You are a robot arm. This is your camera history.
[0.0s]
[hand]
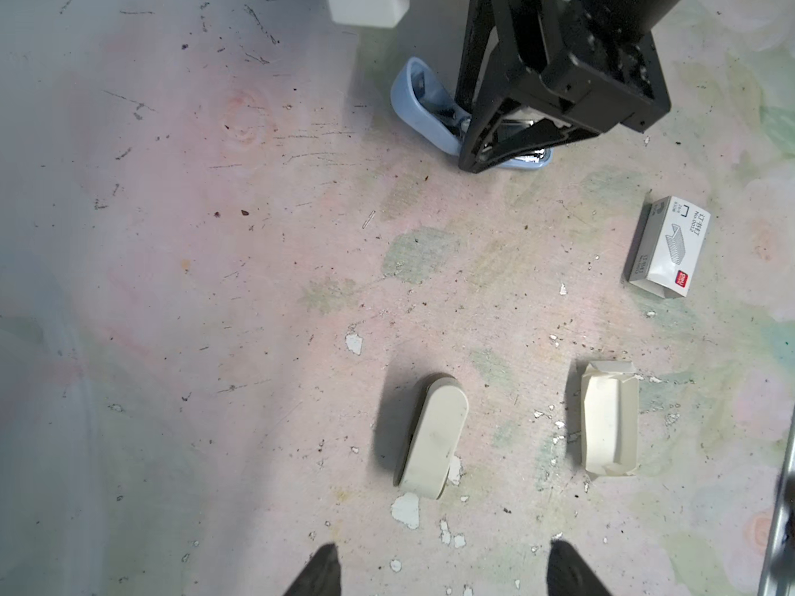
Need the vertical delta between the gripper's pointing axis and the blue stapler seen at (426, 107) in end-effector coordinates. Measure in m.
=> 0.097 m up
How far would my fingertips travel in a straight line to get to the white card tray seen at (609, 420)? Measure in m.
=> 0.185 m
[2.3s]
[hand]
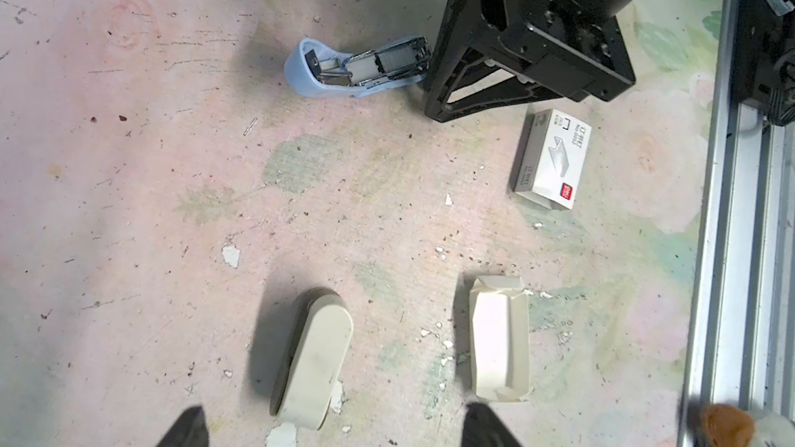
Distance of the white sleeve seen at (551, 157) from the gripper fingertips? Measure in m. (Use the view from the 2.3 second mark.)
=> 0.245 m
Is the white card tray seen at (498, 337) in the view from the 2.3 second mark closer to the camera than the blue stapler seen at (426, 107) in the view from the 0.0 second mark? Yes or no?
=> No
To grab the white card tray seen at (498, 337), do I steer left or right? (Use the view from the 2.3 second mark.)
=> Right
